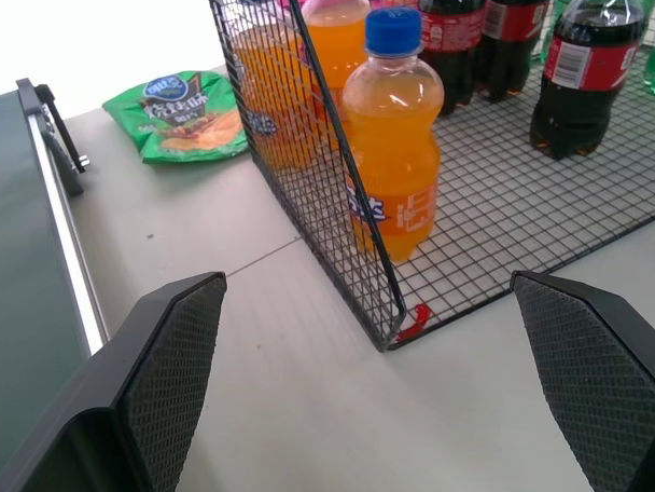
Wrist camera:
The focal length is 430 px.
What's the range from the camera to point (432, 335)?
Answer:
Roughly 25.5 centimetres.
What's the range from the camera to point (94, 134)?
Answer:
Roughly 49.5 centimetres.
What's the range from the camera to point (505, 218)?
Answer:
Roughly 32.0 centimetres.
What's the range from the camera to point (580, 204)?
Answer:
Roughly 32.2 centimetres.
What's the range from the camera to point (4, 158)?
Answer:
Roughly 33.9 centimetres.
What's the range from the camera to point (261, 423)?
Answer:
Roughly 22.7 centimetres.
